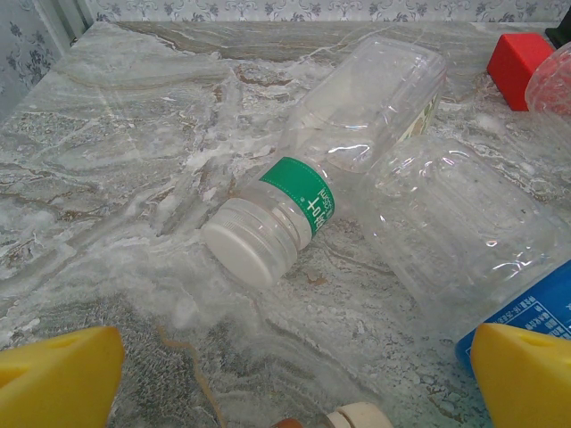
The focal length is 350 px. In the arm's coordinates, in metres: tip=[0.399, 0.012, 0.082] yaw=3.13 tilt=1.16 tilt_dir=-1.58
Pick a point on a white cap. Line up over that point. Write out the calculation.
White cap: at (246, 238)
Going straight down, the gripper lands at: (296, 404)
Error right in the image ≈ -0.019 m
Error up in the image ≈ 0.049 m
Image right, in the arm's axes = (cos(yaw), sin(yaw)) = (cos(3.13), sin(3.13)) = (-1.000, 0.012)
Image up, in the arm's axes = (-sin(yaw), cos(yaw)) = (-0.012, -1.000)
Move = error right * image right + error up * image up = -0.019 * (-1.000, 0.012) + 0.049 * (-0.012, -1.000) = (0.018, -0.049) m
Target = tip + move = (0.399, 0.012) + (0.018, -0.049) = (0.417, -0.037) m
Length of the move = sqrt(0.018^2 + (-0.049)^2) = 0.052 m
Already lined up (within 0.02 m)? 0.052 >= 0.02, so no
